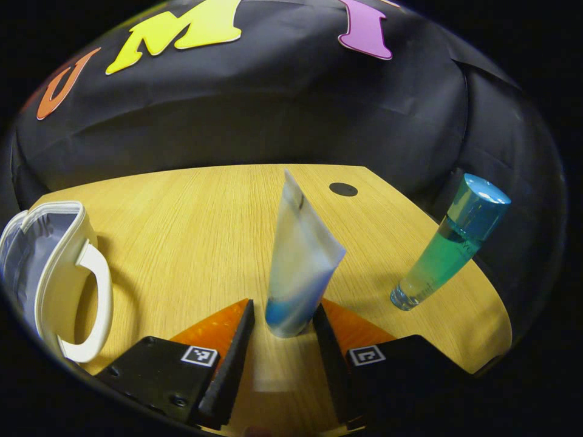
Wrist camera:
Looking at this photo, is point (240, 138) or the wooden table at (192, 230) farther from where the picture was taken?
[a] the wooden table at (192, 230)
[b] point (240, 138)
b

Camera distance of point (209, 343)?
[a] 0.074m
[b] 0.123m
a

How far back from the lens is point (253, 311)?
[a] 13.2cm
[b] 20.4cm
a

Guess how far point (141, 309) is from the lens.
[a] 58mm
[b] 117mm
b

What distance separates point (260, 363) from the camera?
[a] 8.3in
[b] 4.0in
b

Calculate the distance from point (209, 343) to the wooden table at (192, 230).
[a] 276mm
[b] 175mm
b

